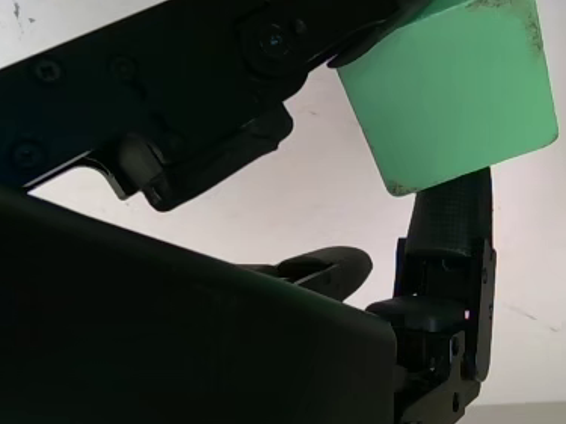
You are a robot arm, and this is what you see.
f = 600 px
- Which lies at a shorter distance from the camera: the point at (x=551, y=396) or the point at (x=495, y=225)? Tell me briefly.
- The point at (x=495, y=225) is nearer.
- delta depth the point at (x=522, y=233) vs the point at (x=301, y=184)? Tell me briefly.
- Something like 77 mm.
- depth from camera for the point at (x=332, y=221)
Tell me briefly.
- It's roughly 451 mm from the lens.
